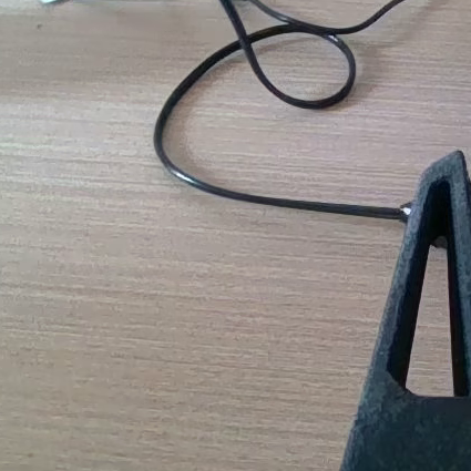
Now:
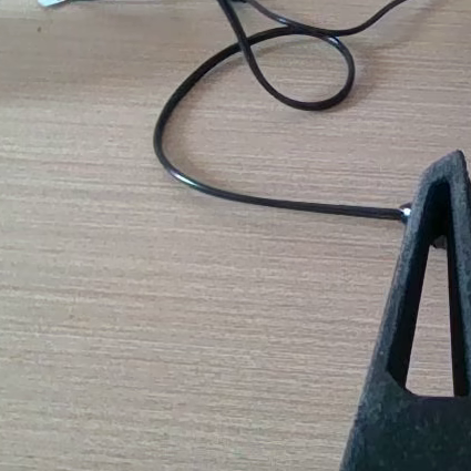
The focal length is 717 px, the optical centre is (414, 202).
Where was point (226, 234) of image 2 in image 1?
[226, 232]
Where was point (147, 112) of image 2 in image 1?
[147, 110]
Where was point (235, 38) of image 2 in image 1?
[236, 35]
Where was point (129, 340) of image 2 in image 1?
[128, 339]
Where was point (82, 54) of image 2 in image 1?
[82, 52]
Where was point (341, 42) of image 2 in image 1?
[342, 40]
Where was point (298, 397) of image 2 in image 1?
[298, 396]
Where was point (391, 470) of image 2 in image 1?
on the gripper
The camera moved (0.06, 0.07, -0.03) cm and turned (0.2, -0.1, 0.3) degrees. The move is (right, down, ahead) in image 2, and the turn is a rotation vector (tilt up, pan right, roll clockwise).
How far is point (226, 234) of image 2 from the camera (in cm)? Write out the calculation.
Same point in image 1: (226, 232)
Lens distortion: small
With the camera's turn undone = (226, 232) rotated by (-0.2, 0.1, -0.3) degrees = (227, 235)
Shift in x = 227 - 226 = 1 px, too small to triangulate
Depth ≈ 30.5 cm
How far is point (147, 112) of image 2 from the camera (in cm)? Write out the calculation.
Same point in image 1: (147, 110)
Lens distortion: small
With the camera's turn undone = (147, 110) rotated by (-0.2, 0.1, -0.3) degrees = (148, 114)
Shift in y = 114 - 112 = 2 px, too small to triangulate
Depth ≈ 35.7 cm
